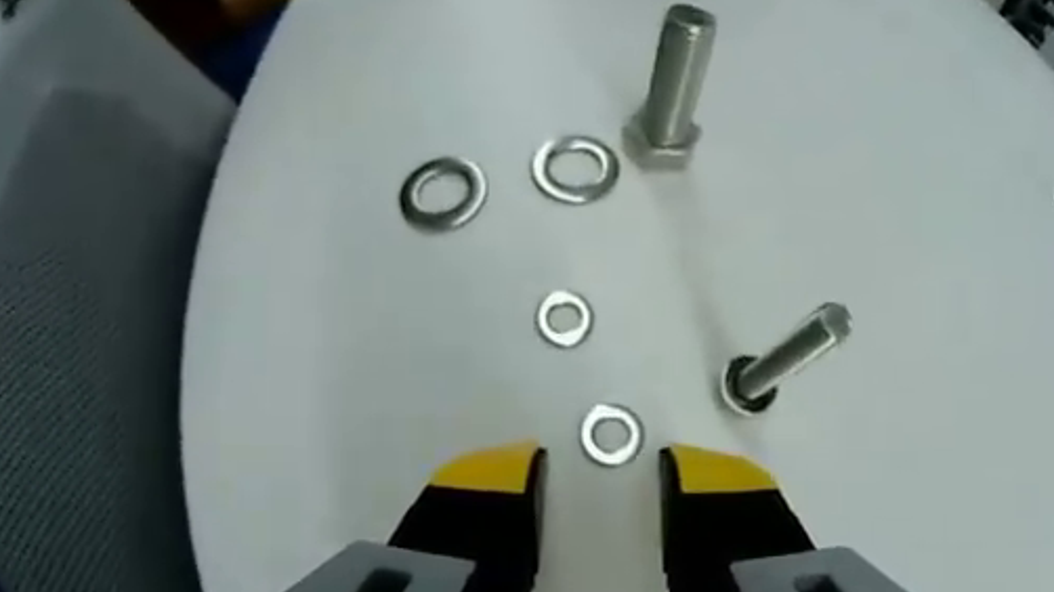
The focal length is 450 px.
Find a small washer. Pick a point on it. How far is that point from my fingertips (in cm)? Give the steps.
Where the fingertips would meet: at (598, 456), depth ~ 12.5 cm
Small washer: at (565, 145), depth ~ 18.7 cm
Forward = object depth - fingertip depth = 18.7 - 12.5 = 6.2 cm
Right of the fingertips ~ -1.2 cm
Down from the fingertips ~ -10.8 cm
Distance = sqrt(forward**2 + right**2 + down**2) = sqrt(6.2**2 + (-1.2)**2 + (-10.8)**2) = 12.5 cm
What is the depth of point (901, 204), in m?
0.185
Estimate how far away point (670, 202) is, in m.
0.175
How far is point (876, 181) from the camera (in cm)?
19.2
